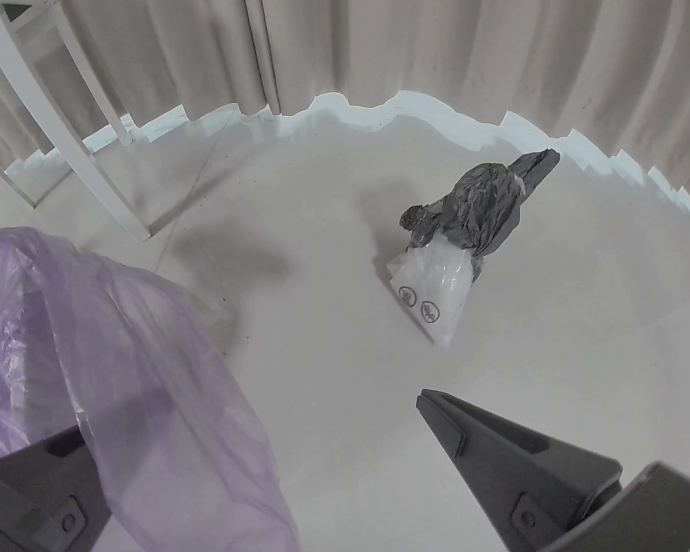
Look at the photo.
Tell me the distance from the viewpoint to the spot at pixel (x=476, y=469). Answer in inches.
Roughly 2.6 in from the viewpoint.
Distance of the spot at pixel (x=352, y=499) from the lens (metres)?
0.214 m from the camera.
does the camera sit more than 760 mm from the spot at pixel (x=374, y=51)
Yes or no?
no
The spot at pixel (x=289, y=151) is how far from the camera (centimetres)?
It's roughly 44.4 cm from the lens.
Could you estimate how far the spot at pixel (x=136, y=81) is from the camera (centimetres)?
Approximately 38.2 cm.
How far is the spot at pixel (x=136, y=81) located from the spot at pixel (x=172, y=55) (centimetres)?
I get 16.1 cm.
